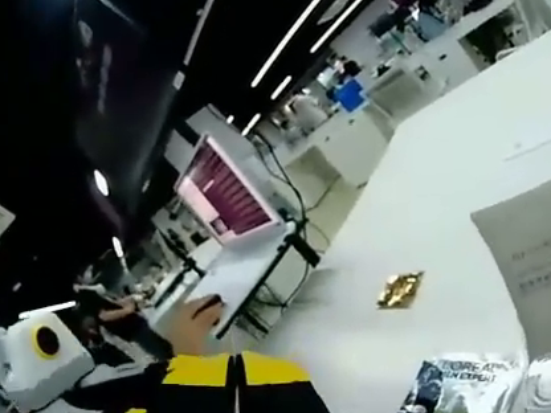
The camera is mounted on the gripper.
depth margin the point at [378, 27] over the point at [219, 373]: 418.7 centimetres
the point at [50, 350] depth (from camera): 13.5 centimetres
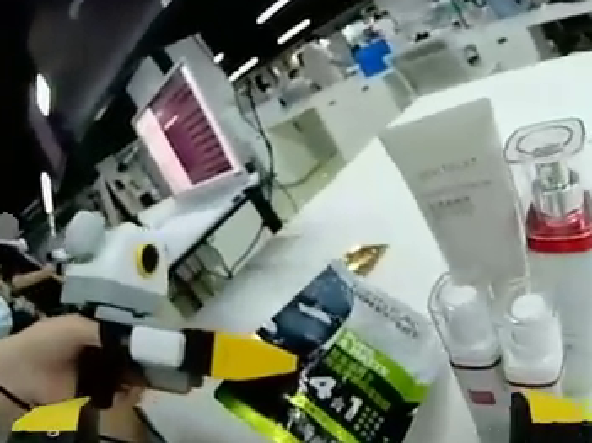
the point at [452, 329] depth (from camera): 14.6 centimetres
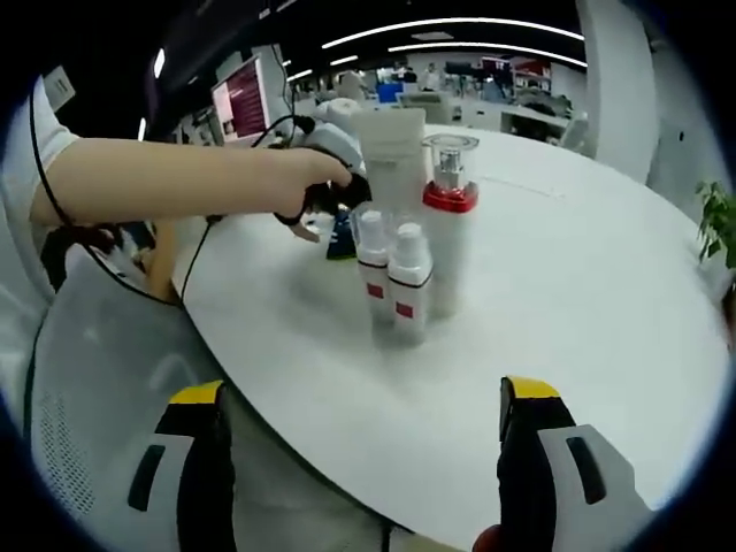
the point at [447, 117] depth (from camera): 161.1 centimetres
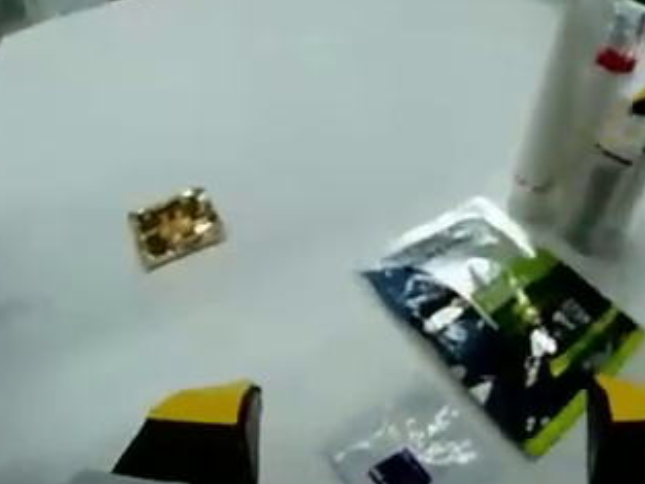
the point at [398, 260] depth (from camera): 27.7 centimetres
